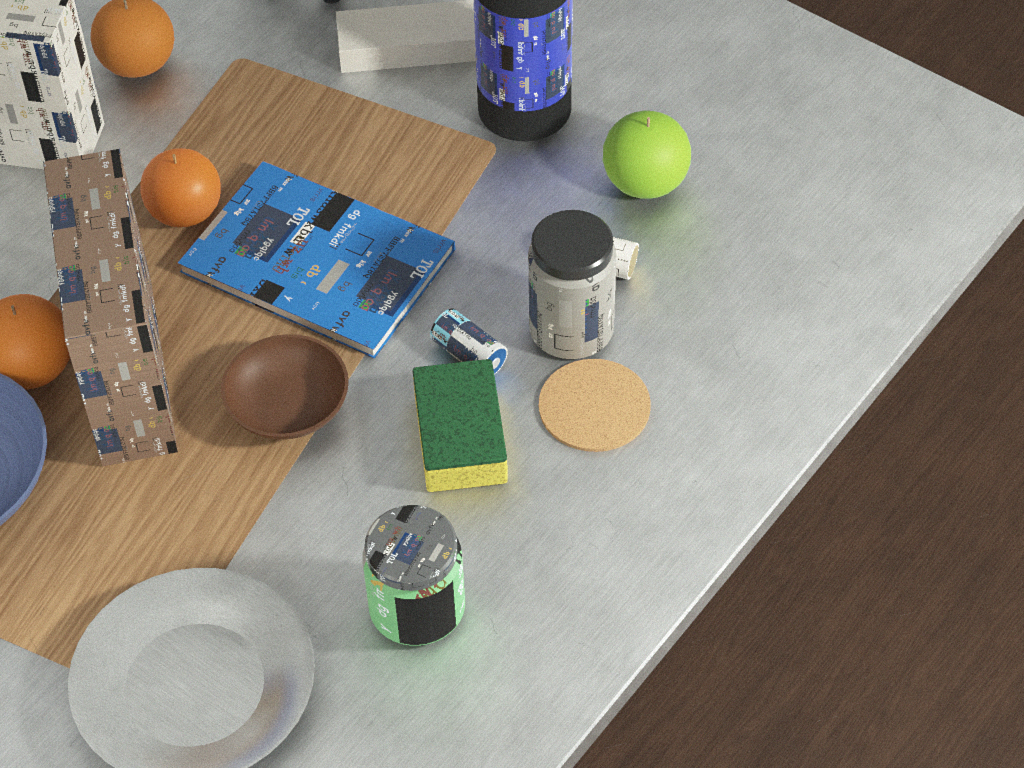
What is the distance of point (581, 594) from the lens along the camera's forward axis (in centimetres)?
171.1

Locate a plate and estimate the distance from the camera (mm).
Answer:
(191,672), 1669 mm

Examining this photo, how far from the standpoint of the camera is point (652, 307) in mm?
1884

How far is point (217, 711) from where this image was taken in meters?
1.648

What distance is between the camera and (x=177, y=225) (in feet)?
6.304

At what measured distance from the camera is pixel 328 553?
5.700 ft

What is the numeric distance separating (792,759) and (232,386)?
0.905 meters

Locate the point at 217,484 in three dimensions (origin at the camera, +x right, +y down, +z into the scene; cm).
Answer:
(-24.2, 8.3, 177.8)

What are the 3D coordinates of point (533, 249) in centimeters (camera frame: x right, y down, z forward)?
(1.8, -11.0, 177.0)

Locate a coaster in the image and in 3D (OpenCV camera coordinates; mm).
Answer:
(594, 405), at (69, 18, 1816)

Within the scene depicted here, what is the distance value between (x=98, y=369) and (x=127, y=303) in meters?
0.060

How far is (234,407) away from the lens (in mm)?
1806

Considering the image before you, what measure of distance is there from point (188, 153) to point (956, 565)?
111.4cm

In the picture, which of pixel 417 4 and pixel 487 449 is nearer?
pixel 487 449

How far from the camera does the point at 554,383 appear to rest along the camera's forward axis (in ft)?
6.007

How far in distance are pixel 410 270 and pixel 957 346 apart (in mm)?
1078

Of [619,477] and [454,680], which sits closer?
[454,680]

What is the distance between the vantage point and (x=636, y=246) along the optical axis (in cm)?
189.0
